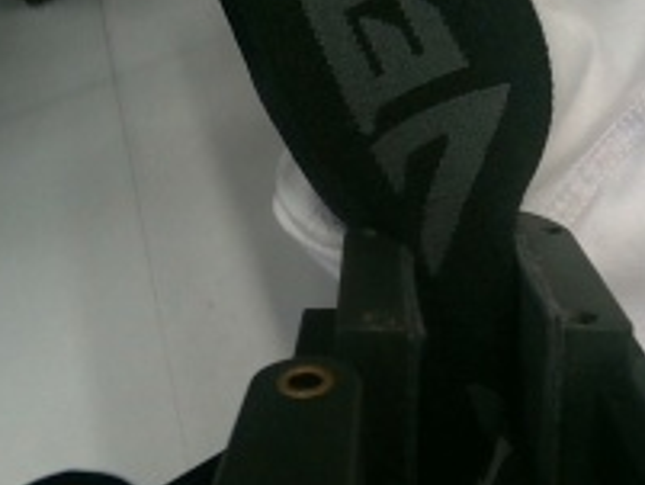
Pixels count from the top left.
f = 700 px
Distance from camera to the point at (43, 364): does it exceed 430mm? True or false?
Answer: false
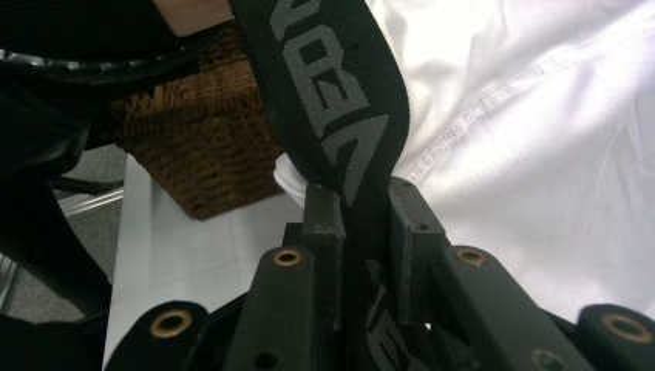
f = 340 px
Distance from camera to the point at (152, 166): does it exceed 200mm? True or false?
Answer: true
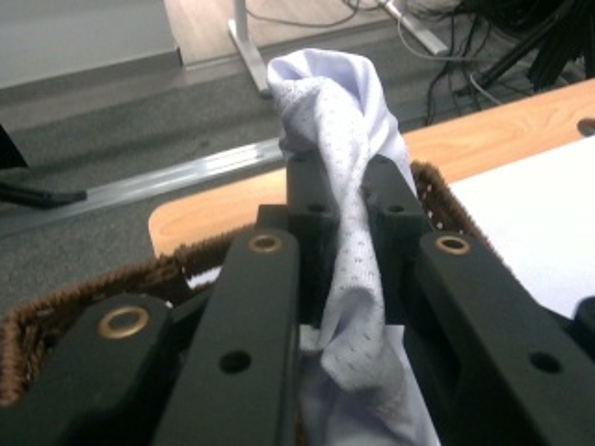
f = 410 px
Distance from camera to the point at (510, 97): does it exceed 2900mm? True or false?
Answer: false
